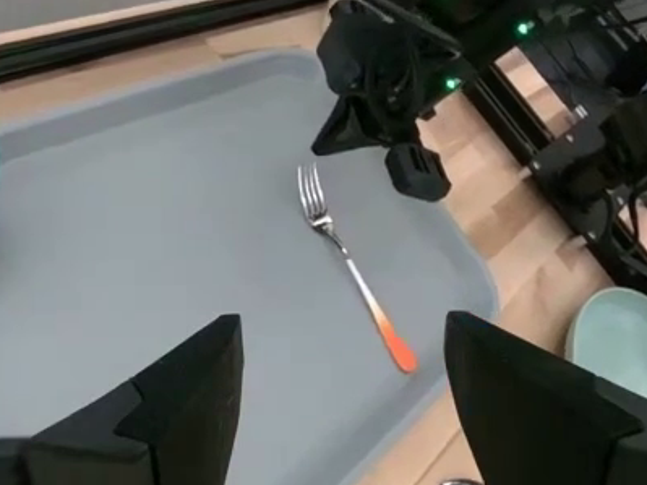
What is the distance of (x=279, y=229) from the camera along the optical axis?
466 mm

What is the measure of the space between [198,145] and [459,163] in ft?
1.055

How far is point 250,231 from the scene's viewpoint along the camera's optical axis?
1.481ft

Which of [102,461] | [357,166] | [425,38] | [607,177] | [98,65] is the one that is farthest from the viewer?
[607,177]

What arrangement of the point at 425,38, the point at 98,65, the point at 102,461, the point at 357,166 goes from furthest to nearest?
1. the point at 357,166
2. the point at 98,65
3. the point at 425,38
4. the point at 102,461

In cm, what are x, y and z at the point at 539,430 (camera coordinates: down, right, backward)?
(2.6, 3.0, -7.4)

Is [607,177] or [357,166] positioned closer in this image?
[357,166]

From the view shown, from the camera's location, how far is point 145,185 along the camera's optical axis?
42.2cm

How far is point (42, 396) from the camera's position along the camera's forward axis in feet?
1.069

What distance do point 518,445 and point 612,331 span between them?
61.7 centimetres

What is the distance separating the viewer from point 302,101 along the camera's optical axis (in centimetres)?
54.8

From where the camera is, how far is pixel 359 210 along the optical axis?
0.521 metres

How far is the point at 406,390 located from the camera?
45.3 centimetres

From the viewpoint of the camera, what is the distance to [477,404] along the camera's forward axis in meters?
0.092

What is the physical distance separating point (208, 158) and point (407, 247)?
0.213 m

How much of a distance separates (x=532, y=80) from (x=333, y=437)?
629 mm

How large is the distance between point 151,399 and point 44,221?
356 millimetres

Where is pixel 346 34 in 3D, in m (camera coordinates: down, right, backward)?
(-0.139, 0.015, -0.353)

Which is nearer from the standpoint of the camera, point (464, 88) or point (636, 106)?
point (636, 106)

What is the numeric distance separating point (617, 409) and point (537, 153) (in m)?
0.676

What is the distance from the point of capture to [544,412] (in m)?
0.072

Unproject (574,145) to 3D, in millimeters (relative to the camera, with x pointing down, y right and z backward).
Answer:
(-128, 329, -706)

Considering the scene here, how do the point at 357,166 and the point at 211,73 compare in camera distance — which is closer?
the point at 211,73
